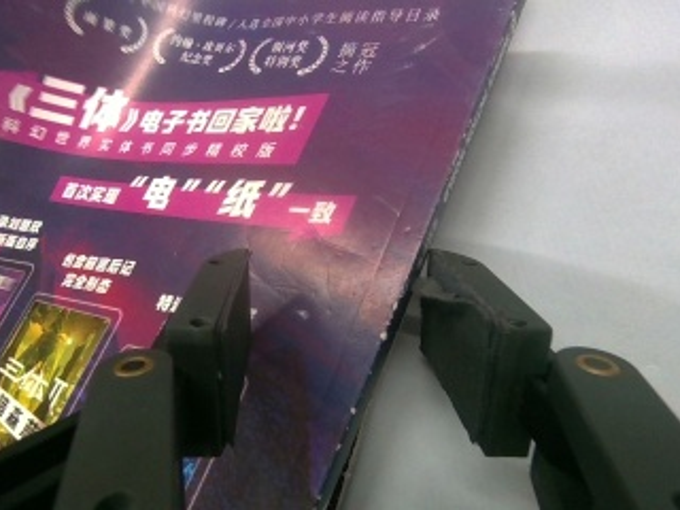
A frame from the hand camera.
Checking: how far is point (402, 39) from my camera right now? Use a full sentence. The distance from the camera to point (402, 39) comes out to 4.4 in.
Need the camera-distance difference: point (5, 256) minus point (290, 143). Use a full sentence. Behind point (290, 143), at a greater camera distance, sits point (5, 256), by 1.0 in.
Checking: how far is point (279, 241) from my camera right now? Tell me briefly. The distance from the camera to point (279, 241) is 4.0 in.
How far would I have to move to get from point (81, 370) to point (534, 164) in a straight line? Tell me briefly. Going straight from point (81, 370) to point (534, 164) covers 5.2 in.
